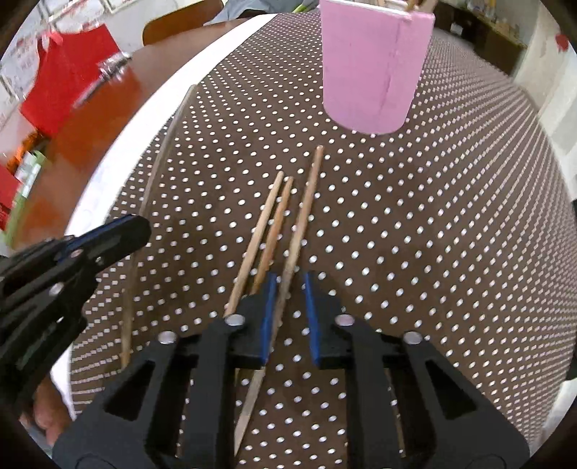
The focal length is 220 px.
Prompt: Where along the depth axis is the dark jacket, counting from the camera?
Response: No dark jacket in this image

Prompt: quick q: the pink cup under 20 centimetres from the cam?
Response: Yes

